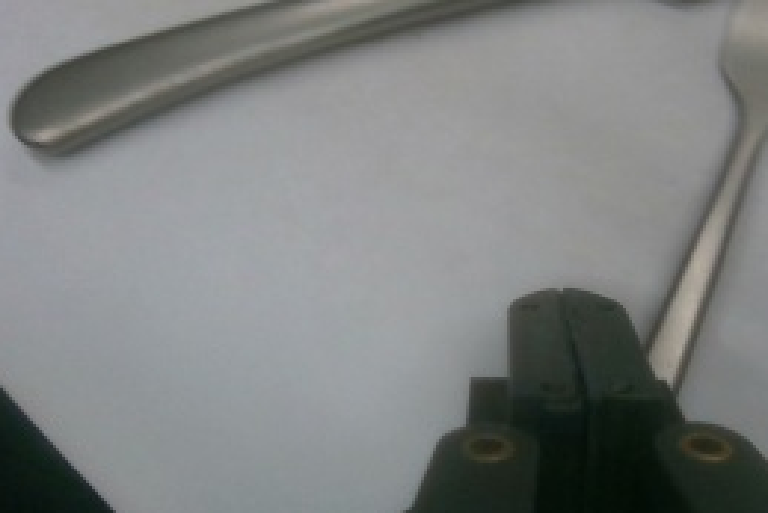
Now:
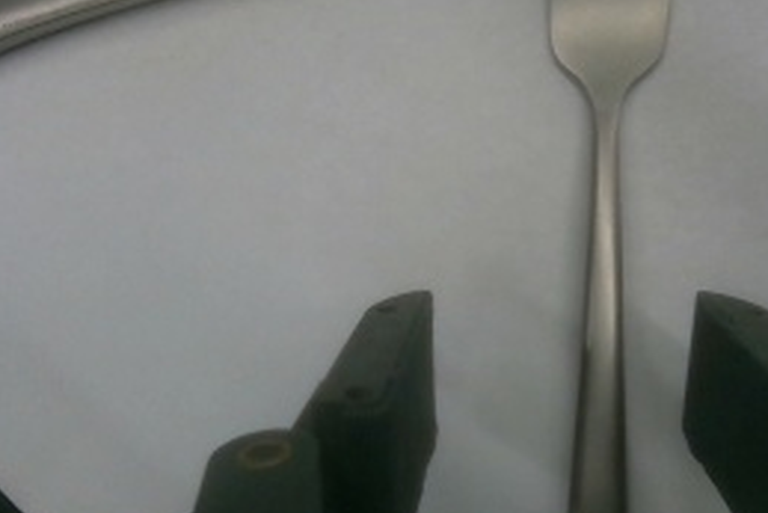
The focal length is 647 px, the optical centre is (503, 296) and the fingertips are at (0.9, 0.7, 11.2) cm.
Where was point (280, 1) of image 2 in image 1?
[448, 46]
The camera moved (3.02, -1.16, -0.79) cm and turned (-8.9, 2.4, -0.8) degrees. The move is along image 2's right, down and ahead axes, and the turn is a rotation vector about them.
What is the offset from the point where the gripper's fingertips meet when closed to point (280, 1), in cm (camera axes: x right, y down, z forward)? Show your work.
In image 1: (448, 46)
Lens distortion: small
With the camera's turn undone = (448, 46) rotated by (8.9, -2.4, 0.8) degrees = (420, -80)
Parallax in x = 420 - 280 = 140 px
Pixels from centre = 420 - 503 = -83 px
Depth = (focal length * move right - pixels from centre * move ahead) / parallax = (647 * 3.02 - (-83) * (-0.79)) / 140 = (1953.94 - 65.57) / 140 = 1888.37 / 140 = 13.5 cm
Right of the camera = (x - centre x) * depth / focal length = (280 - 503) * 13.5 / 647 = -4.7 cm
Down from the camera = (y - centre y) * depth / focal length = (1 - 296) * 13.5 / 647 = -6.2 cm
From the fingertips = (right, down, depth) - fingertips = (-4.7, -6.2, 13.5) - (0.9, 0.7, 11.2) = (-5.6, -6.9, 2.3) cm
Is that point where the fingertips would close? no
